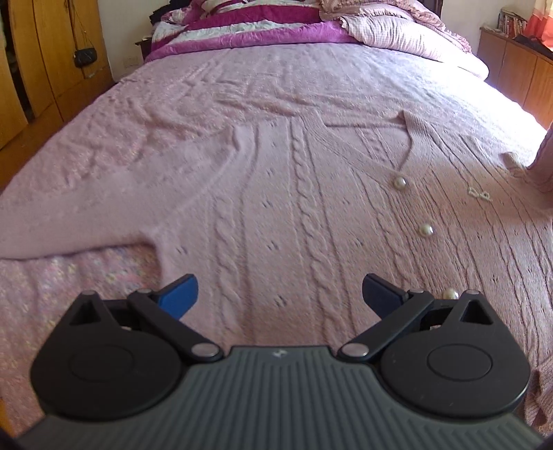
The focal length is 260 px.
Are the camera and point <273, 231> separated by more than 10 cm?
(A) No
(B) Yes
B
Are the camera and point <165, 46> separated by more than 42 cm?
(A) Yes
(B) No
A
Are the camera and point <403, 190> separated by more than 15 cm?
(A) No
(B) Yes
B
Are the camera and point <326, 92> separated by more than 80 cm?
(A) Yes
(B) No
B
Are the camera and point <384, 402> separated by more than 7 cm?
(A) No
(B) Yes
A
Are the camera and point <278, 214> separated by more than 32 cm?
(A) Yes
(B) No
B
